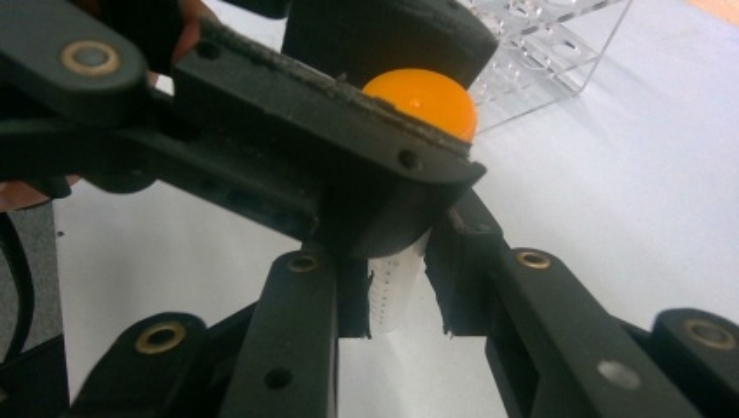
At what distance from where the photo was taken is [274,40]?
11.74 inches

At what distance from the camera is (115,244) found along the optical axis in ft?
0.657

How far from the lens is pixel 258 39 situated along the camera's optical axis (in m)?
0.300

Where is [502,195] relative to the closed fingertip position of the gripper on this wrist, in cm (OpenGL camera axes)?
(6.6, 1.4, -10.0)

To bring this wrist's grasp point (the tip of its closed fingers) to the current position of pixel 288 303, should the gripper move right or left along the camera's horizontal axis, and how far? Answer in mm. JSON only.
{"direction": "left", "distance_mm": 22}

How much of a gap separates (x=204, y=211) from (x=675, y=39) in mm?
364

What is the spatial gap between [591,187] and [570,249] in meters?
0.047

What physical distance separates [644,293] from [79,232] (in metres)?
0.291

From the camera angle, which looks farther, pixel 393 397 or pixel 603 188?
pixel 603 188

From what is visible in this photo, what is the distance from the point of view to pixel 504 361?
71 millimetres

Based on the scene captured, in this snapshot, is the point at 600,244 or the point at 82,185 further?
the point at 82,185

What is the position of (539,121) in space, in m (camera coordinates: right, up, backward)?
(0.110, 0.057, -0.245)

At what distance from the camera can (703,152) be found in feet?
0.746

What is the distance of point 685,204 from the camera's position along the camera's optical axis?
0.207 meters

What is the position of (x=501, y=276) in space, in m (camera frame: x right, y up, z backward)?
(0.026, -0.013, -0.074)

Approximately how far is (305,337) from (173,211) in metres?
0.186

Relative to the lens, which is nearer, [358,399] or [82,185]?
[358,399]

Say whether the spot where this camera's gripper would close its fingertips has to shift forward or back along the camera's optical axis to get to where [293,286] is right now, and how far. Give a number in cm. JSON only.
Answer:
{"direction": "back", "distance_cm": 4.7}

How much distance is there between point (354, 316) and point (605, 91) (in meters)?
0.266

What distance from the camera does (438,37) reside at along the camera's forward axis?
7.1cm

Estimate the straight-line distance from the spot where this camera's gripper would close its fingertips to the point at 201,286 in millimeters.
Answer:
122

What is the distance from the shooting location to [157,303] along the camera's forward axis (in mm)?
181

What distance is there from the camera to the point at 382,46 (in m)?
0.076

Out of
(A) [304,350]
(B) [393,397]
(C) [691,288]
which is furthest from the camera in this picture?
(C) [691,288]

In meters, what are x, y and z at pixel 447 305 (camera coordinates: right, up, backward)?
(0.017, -0.021, -0.081)

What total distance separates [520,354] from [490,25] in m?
0.175

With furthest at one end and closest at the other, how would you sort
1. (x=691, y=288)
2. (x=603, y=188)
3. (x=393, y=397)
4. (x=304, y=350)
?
(x=603, y=188) > (x=691, y=288) > (x=393, y=397) > (x=304, y=350)
